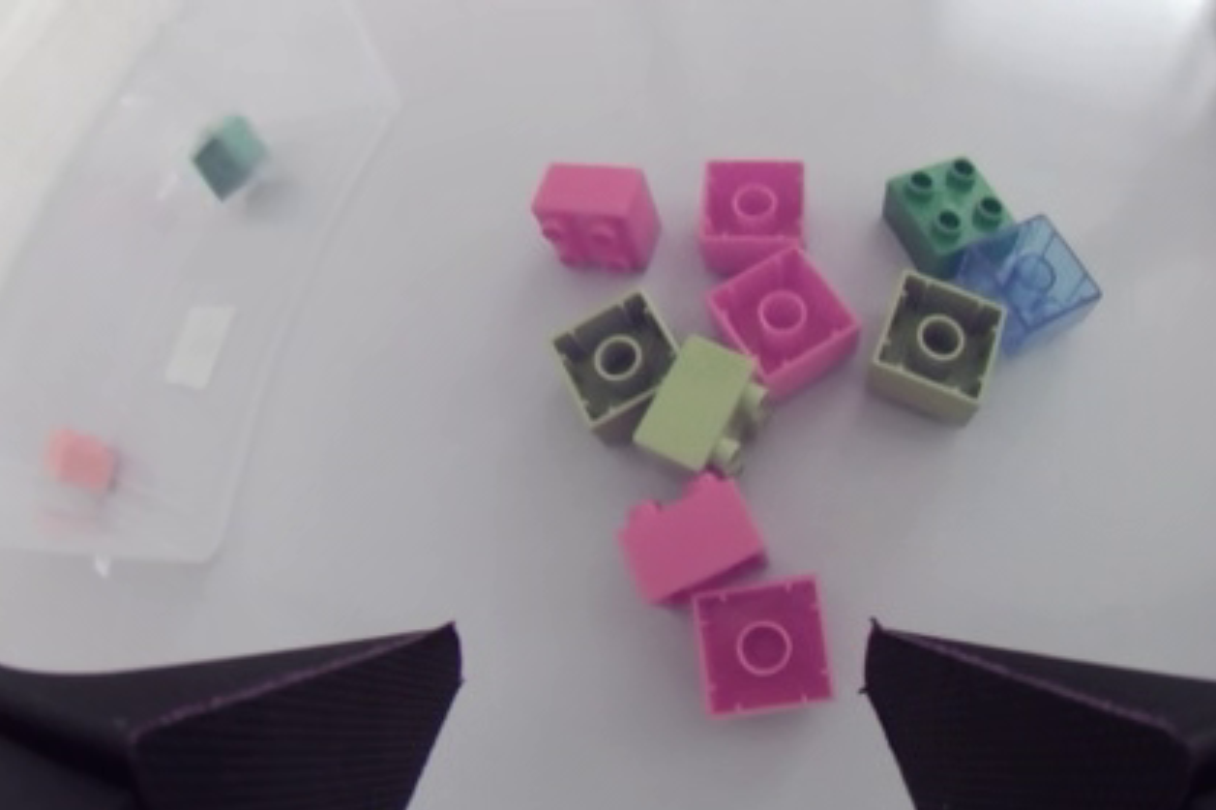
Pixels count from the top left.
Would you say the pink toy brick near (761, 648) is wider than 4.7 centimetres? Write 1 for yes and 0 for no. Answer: 0
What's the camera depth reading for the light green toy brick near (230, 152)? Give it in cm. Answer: 24.1
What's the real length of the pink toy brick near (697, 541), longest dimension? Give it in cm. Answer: 3.0
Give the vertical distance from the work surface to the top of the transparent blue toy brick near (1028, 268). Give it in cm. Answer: 2.2
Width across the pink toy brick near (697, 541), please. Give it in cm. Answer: 2.1
